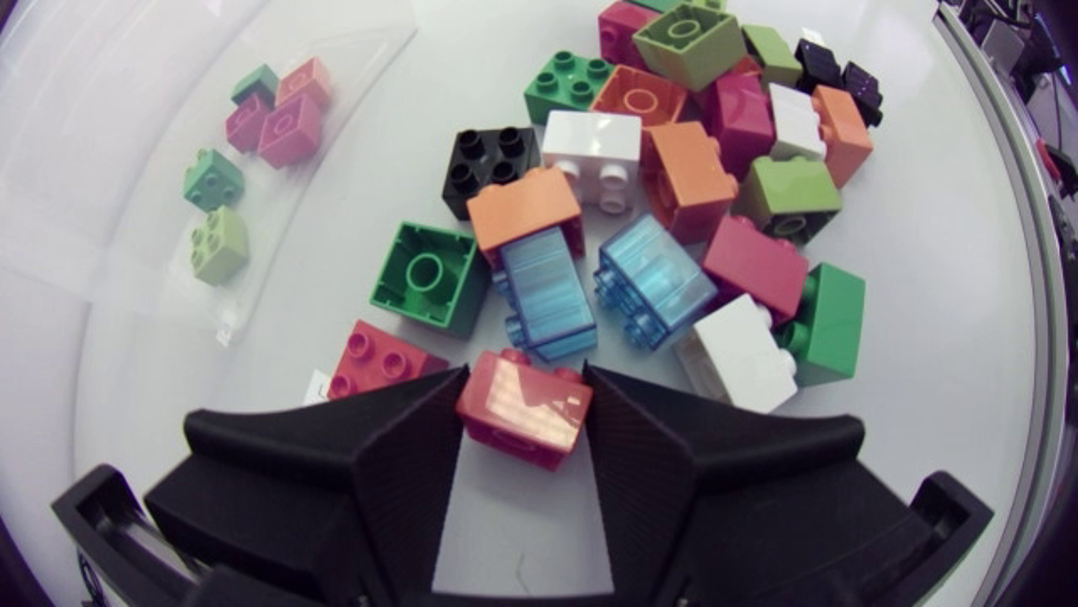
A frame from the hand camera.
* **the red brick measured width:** 3.0 cm
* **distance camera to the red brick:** 9.0 cm
